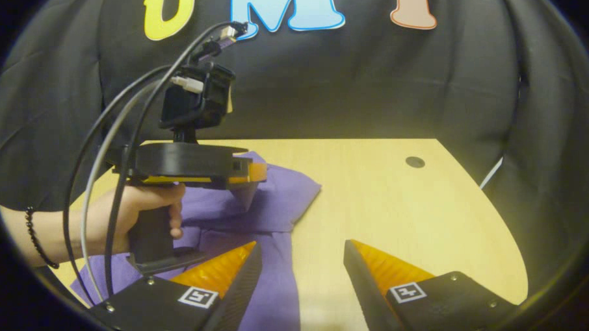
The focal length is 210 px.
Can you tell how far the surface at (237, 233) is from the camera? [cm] 32.7cm.
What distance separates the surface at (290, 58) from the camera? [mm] 492mm.
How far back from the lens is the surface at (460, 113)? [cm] 47.5cm.
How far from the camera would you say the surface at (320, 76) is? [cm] 51.4cm.
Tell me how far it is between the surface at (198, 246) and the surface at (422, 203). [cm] 41.7cm.
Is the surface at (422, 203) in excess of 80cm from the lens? No.
